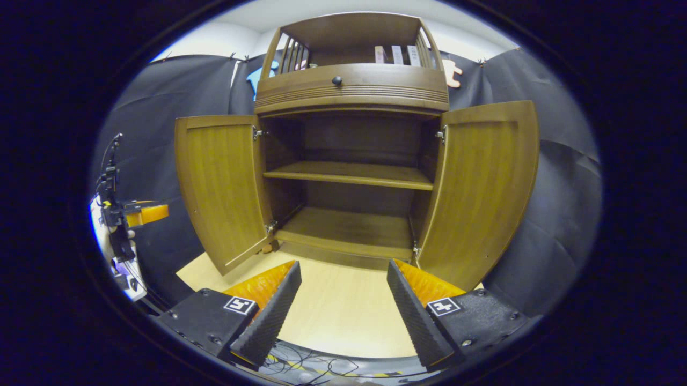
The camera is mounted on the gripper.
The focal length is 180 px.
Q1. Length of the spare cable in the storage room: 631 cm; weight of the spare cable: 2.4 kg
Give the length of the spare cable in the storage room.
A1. 631 cm

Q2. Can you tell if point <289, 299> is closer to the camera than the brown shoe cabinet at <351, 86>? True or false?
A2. True.

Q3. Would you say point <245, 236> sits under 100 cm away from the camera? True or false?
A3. True.

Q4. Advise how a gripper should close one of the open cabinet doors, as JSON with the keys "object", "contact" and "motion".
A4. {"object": "open cabinet door", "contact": "press near the free edge, away from the hinges", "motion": "swing it gently inward along its hinge arc until it shuts"}

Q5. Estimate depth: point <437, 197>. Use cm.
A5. 40.5 cm.

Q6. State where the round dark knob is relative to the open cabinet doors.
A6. On the drawer above them

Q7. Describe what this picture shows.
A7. A fisheye view from a gripper with two jaws facing a brown wooden cabinet whose two doors stand open, with dark curtains behind it.

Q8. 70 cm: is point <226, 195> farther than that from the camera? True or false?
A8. False.

